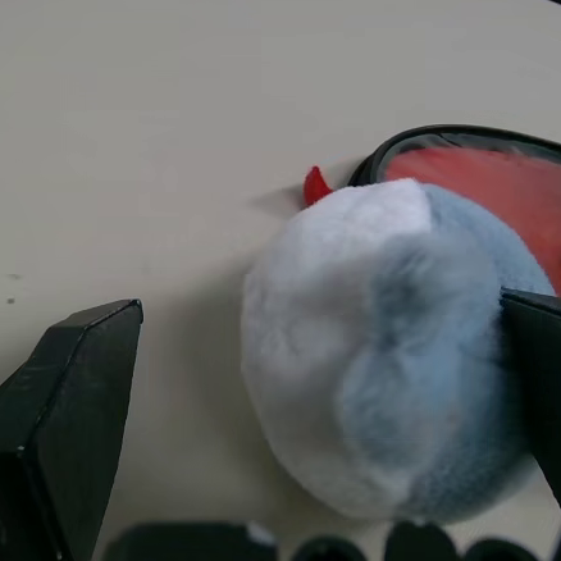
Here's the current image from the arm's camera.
* **the small fluffy toy width estimate:** 48 millimeters
* **estimated depth of the small fluffy toy:** 74 millimeters
